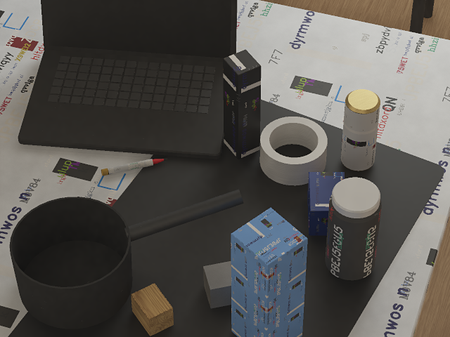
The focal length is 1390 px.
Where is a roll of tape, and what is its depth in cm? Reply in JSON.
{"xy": [296, 135], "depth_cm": 220.4}
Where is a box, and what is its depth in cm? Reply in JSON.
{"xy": [242, 104], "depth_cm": 211.1}
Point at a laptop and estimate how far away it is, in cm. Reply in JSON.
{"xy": [132, 76], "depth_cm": 231.0}
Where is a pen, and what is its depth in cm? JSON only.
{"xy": [131, 166], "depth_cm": 217.5}
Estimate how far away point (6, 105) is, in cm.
228.7
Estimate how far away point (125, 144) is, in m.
2.203
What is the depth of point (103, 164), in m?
2.194
